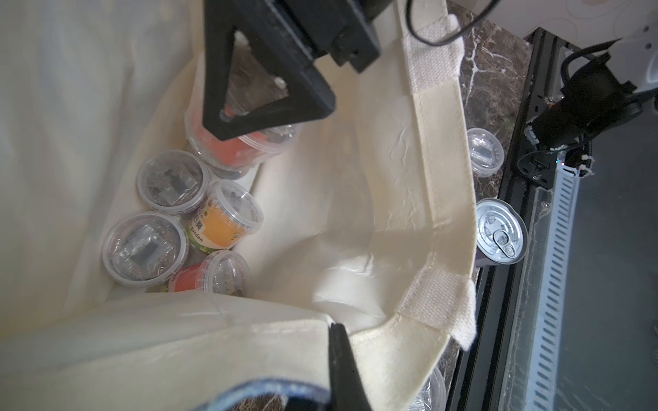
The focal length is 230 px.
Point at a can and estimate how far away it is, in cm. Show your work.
Position in the image: (501, 234)
Opposite edges: (500, 264), (502, 201)
Apparent size = sqrt((502 - 500)^2 + (264 - 201)^2) = 63 px
Physical size: about 7.4 cm
Distance = focal length * physical size / apparent size = 230 * 7.4 / 63 = 27.0 cm
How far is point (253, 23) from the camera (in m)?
0.084
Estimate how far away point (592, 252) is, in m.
0.373
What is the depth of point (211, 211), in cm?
21.3
